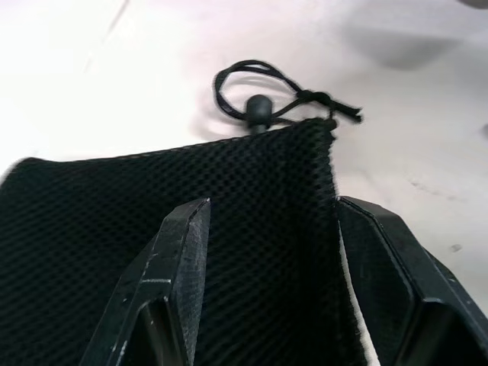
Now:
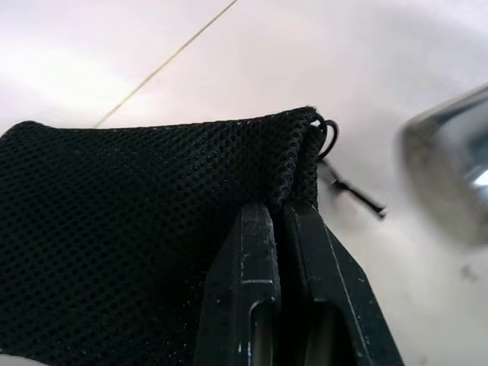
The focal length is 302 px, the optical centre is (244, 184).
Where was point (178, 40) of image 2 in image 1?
[104, 14]
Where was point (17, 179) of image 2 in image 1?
out of view
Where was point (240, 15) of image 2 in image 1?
out of view
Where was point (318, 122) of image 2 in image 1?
on the gripper
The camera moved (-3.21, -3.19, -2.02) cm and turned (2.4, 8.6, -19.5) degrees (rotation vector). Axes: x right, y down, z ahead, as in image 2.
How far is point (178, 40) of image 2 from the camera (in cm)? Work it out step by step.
Same point in image 1: (104, 14)
Lens distortion: small
Corrected for the turn = (104, 14) rotated by (-2.4, -8.6, 19.5) degrees = (118, -27)
Parallax in y = -27 - 40 = -67 px
Pixels from centre = -27 - 184 = -211 px
Depth = (focal length * move down - pixels from centre * move ahead) / parallax = (302 * (-3.19) - (-211) * (-2.02)) / (-67) = (-963.38 - 426.22) / (-67) = -1389.6 / (-67) = 20.7 cm
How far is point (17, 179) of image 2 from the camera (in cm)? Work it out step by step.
Same point in image 1: out of view, so can't triangulate
Depth ≈ 13.3 cm
